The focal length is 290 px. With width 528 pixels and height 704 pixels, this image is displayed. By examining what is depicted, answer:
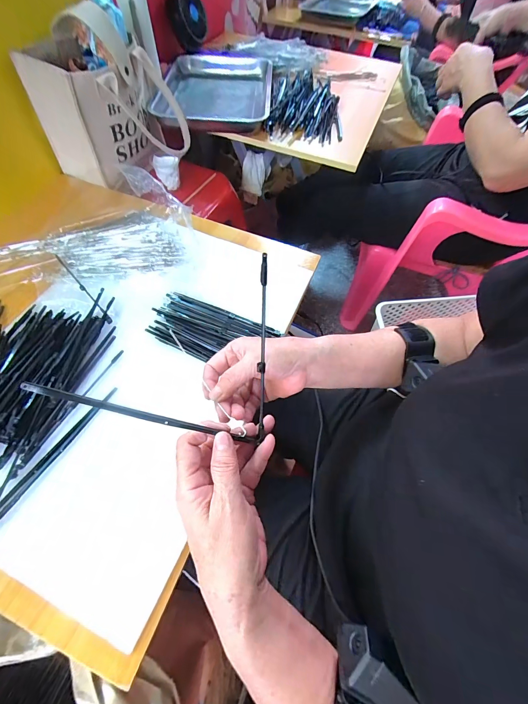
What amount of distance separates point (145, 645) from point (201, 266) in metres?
0.496

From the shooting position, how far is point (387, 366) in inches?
13.79

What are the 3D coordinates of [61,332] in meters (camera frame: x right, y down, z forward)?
(-0.294, -0.029, 0.423)

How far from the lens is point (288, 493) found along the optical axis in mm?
436

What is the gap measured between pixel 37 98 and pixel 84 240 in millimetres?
269

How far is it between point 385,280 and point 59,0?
3.189ft

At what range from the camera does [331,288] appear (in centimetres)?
114.8

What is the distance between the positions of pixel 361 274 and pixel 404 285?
0.269 metres

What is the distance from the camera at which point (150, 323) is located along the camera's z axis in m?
0.459

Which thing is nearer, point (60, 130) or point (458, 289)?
point (60, 130)

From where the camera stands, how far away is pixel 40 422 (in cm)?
37.3

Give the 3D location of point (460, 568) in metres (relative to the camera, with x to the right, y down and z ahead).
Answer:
(0.110, 0.121, 0.165)

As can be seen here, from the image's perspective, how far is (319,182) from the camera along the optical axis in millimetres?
859

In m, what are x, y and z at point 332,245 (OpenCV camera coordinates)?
(0.290, -0.448, 1.228)

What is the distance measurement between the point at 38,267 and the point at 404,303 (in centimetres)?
72.8

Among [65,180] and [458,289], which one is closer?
[65,180]

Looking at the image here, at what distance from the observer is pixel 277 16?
0.995 meters

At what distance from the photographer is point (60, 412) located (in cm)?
38.3

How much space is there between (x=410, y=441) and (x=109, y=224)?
61.1 centimetres

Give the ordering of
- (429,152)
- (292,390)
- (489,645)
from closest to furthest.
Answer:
(489,645)
(292,390)
(429,152)

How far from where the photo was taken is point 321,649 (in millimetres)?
223

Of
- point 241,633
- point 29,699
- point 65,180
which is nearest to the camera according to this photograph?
point 241,633

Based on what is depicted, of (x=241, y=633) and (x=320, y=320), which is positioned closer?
(x=241, y=633)
